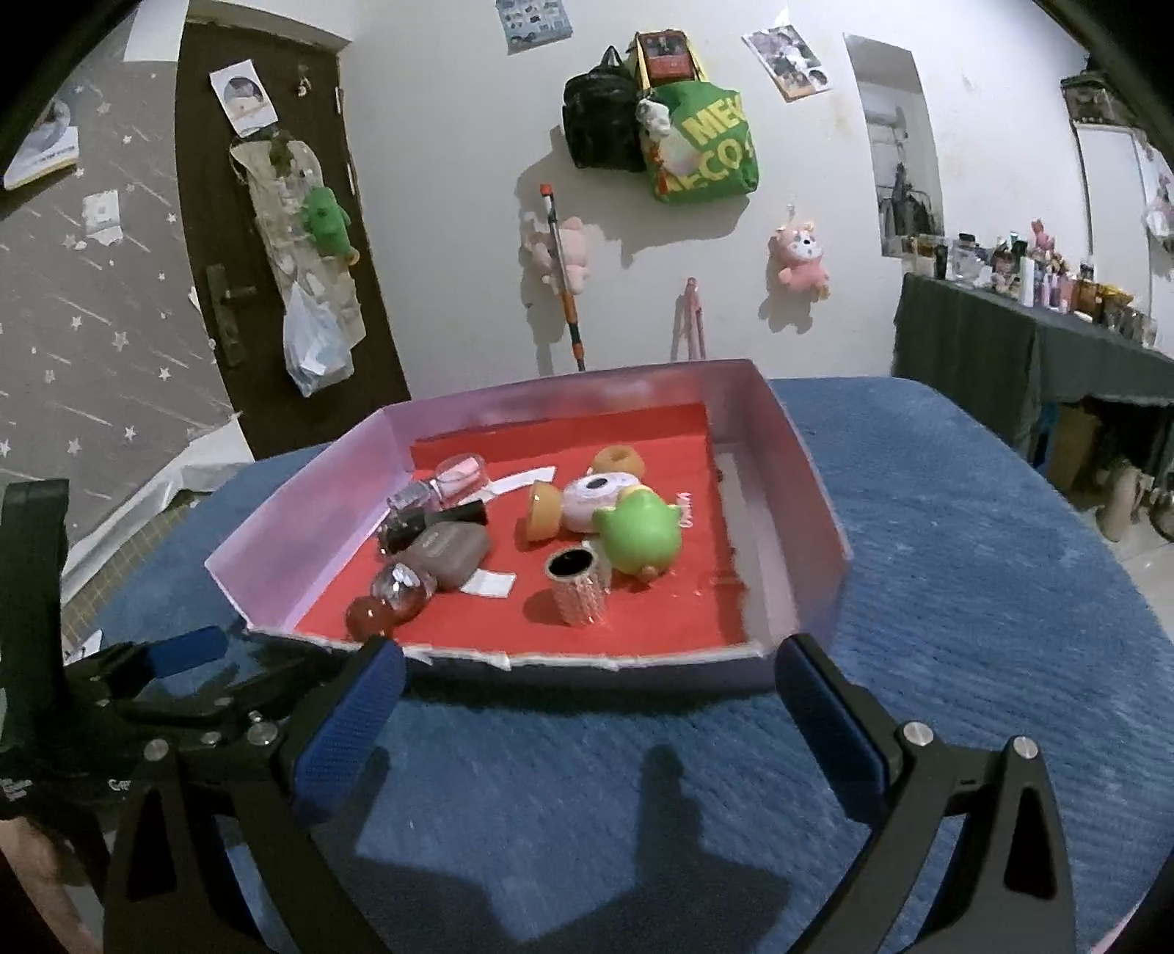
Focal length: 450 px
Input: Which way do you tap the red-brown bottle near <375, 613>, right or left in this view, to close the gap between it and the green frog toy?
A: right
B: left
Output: A
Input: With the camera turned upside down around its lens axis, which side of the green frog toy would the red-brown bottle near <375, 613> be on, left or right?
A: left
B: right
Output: B
